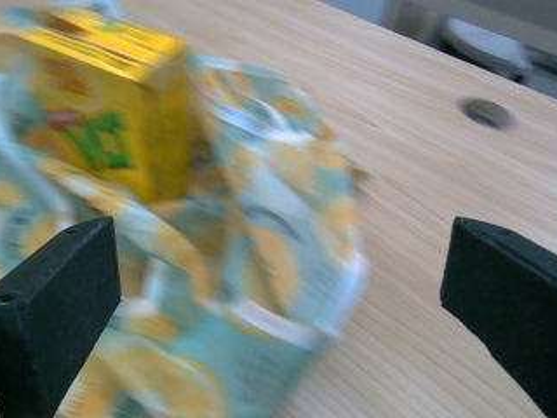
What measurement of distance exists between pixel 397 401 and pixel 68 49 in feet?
0.73

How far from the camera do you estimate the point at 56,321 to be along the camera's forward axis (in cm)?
6.5

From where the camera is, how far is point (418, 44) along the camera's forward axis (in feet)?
1.49

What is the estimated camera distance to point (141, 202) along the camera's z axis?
0.21 metres

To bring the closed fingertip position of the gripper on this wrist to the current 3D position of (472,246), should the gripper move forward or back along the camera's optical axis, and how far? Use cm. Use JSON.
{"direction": "back", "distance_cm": 2.5}

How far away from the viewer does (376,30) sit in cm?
46.6

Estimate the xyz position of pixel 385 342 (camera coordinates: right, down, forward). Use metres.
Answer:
(0.056, 0.071, 0.206)

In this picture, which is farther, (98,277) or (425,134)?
(425,134)

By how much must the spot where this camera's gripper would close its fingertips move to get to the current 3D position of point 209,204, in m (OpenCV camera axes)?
(-0.042, -0.009, 0.116)

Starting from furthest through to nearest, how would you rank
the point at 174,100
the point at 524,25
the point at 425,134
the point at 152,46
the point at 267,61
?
1. the point at 524,25
2. the point at 267,61
3. the point at 425,134
4. the point at 174,100
5. the point at 152,46

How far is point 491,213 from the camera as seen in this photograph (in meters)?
0.28

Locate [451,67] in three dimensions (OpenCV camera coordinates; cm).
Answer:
(18.8, -15.5, 42.6)

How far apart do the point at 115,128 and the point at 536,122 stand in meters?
0.38

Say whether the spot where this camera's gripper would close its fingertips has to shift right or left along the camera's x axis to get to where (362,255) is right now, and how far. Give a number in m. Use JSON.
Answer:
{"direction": "right", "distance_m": 0.052}

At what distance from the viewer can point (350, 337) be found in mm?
204

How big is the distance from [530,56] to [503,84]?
1736 mm

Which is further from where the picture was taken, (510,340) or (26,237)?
(26,237)

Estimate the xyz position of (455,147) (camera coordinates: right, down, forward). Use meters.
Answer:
(0.147, -0.052, 0.329)

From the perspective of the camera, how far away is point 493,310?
83mm

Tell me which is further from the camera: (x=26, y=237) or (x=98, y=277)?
(x=26, y=237)

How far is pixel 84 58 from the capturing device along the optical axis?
15.4 centimetres

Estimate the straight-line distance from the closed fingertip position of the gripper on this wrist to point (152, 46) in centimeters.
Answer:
11.0

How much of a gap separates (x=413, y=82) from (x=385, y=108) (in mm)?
65

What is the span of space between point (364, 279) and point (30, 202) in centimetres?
19.4

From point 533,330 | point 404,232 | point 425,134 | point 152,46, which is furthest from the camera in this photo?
point 425,134

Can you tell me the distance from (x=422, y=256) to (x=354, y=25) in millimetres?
338

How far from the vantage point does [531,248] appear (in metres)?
0.08
